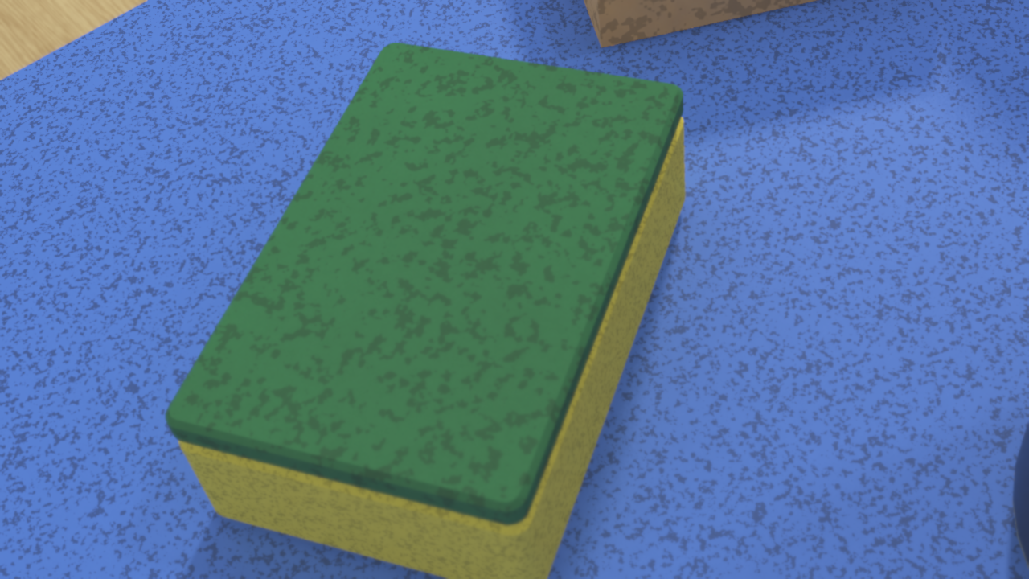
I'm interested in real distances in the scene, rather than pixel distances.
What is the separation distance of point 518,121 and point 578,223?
0.03 meters

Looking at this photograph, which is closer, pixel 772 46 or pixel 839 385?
pixel 839 385

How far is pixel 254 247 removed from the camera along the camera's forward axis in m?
0.28

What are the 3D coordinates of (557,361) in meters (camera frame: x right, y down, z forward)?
(0.007, 0.011, 0.213)

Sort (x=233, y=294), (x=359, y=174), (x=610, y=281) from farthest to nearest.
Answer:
1. (x=233, y=294)
2. (x=359, y=174)
3. (x=610, y=281)

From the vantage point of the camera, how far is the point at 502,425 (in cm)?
20.6

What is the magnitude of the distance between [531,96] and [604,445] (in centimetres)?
6.6

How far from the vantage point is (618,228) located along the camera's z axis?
22.9 centimetres

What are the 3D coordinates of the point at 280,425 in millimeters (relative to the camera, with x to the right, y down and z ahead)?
(-36, 21, 211)

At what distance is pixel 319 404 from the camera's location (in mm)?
213

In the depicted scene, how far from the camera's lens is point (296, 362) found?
21.9 cm

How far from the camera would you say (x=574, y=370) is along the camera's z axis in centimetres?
21.2

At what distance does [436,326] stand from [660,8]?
0.372 feet

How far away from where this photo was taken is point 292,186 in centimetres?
28.8

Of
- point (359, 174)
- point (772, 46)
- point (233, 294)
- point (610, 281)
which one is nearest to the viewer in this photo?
point (610, 281)

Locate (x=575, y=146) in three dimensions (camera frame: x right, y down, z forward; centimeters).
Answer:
(1.1, -2.6, 24.3)

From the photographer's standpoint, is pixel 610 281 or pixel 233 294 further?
pixel 233 294

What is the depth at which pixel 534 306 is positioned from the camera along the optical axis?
220mm

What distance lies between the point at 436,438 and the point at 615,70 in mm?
123

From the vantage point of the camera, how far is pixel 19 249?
0.29 meters

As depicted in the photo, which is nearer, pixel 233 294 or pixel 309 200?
pixel 309 200

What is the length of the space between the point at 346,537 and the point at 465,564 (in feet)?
0.07

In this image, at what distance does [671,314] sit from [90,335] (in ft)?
0.38
